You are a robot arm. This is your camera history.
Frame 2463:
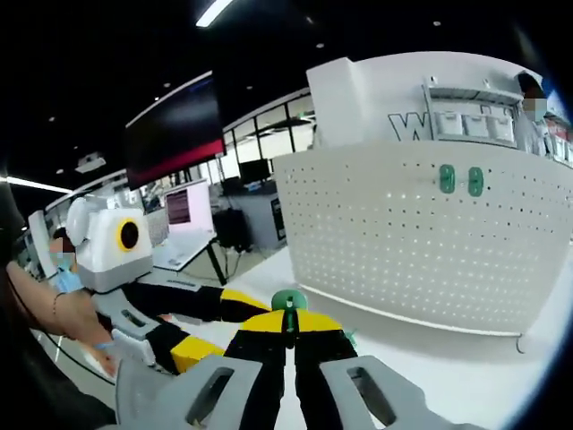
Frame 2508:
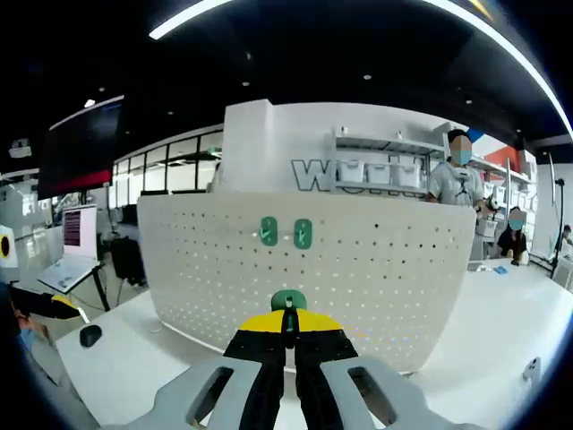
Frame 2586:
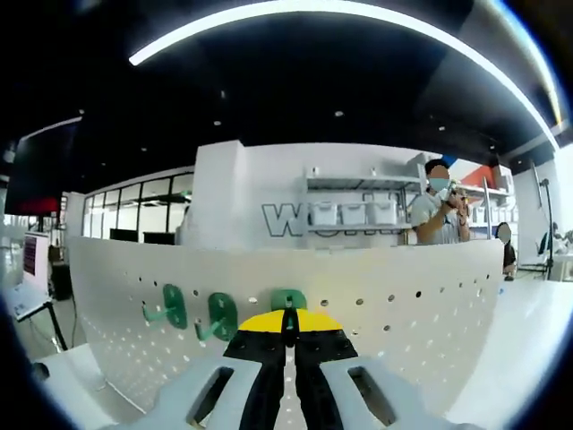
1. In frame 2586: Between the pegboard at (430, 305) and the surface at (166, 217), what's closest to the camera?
That would be the pegboard at (430, 305).
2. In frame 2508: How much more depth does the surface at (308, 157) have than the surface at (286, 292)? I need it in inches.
by 100in
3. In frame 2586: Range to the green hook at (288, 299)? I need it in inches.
The depth is 5in.
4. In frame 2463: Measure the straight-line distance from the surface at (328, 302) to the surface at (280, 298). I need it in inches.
15in or so.
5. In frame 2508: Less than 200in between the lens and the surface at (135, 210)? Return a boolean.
True
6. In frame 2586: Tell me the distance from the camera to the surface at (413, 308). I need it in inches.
I'd say 5in.
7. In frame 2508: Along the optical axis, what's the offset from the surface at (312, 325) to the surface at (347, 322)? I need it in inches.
Roughly 8in farther from the camera.
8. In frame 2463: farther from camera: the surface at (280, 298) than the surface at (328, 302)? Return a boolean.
False
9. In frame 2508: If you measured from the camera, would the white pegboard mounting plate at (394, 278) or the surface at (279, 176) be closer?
That would be the white pegboard mounting plate at (394, 278).
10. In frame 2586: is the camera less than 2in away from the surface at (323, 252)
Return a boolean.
False
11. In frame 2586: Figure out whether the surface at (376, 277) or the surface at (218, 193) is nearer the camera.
The surface at (376, 277) is in front.
